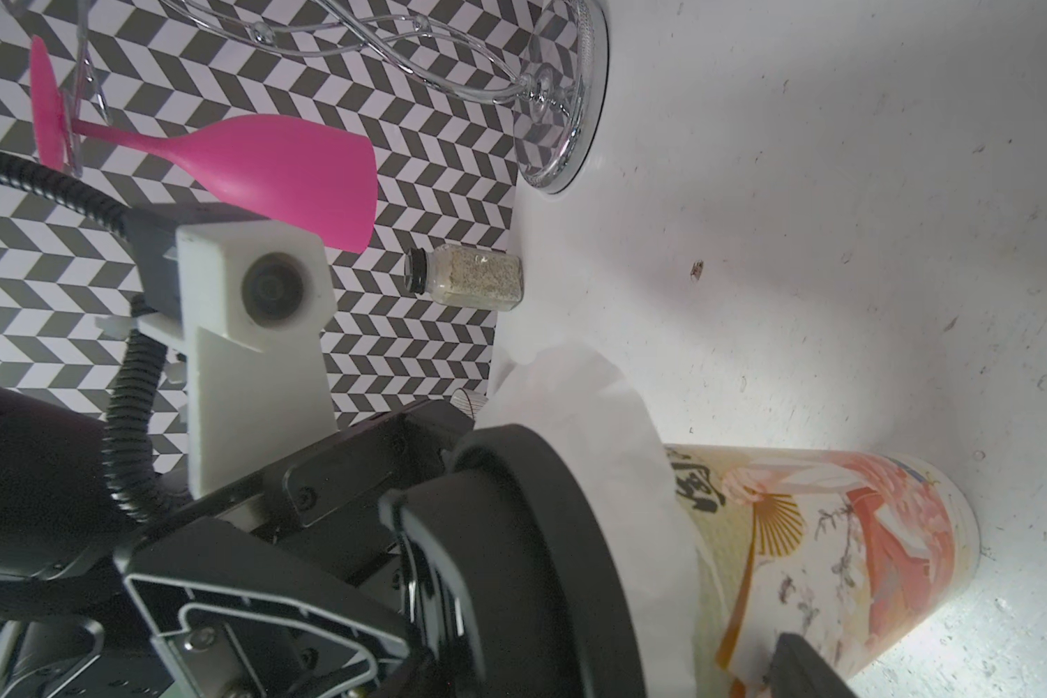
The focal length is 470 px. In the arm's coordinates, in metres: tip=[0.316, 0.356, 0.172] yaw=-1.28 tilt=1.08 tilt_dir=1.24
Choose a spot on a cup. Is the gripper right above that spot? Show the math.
Cup: at (839, 539)
Going straight down, the gripper lands at: (564, 661)
Gap right in the image ≈ 0.022 m
Gap up in the image ≈ 0.020 m
Image right, in the arm's axes = (cos(yaw), sin(yaw)) = (cos(-1.28), sin(-1.28)) = (0.287, -0.958)
Image up, in the arm's axes = (-sin(yaw), cos(yaw)) = (0.958, 0.287)
Move = gap right × image right + gap up × image up = 0.022 × (0.287, -0.958) + 0.020 × (0.958, 0.287) = (0.025, -0.015) m
New position = tip + move = (0.316, 0.356) + (0.025, -0.015) = (0.341, 0.341) m
Distance to move = √(0.025² + (-0.015)²) = 0.029 m
Lined up (within 0.02 m)? 0.029 ≥ 0.02, so no
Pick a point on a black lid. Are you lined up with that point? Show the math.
Black lid: at (420, 266)
Going straight down, the gripper lands at: (564, 661)
Gap right in the image ≈ -0.368 m
Gap up in the image ≈ 0.193 m
Image right, in the arm's axes = (cos(yaw), sin(yaw)) = (cos(-1.28), sin(-1.28)) = (0.287, -0.958)
Image up, in the arm's axes = (-sin(yaw), cos(yaw)) = (0.958, 0.287)
Move = gap right × image right + gap up × image up = -0.368 × (0.287, -0.958) + 0.193 × (0.958, 0.287) = (0.079, 0.408) m
New position = tip + move = (0.316, 0.356) + (0.079, 0.408) = (0.395, 0.764) m
Distance to move = √(0.079² + 0.408²) = 0.416 m
Lined up (within 0.02 m)? 0.416 ≥ 0.02, so no
